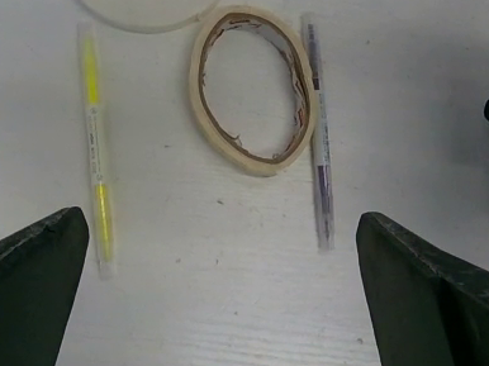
[request] Tell me how much farther the gripper must advance to line up with the pen at column 321, row 157.
[reply] 123 millimetres
[request] quick check: the pen at column 321, row 157 left or right of the tool tip
[reply] right
